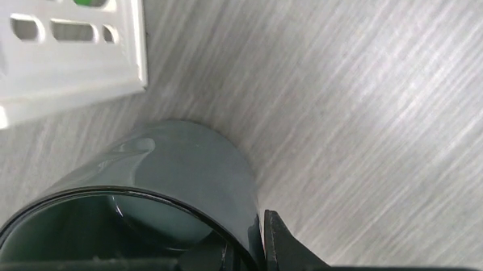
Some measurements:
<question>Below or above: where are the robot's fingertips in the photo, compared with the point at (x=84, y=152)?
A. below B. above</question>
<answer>A</answer>
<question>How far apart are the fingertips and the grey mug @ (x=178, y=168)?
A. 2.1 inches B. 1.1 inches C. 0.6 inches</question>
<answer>A</answer>
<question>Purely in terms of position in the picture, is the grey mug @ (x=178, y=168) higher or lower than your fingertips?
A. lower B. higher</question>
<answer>B</answer>
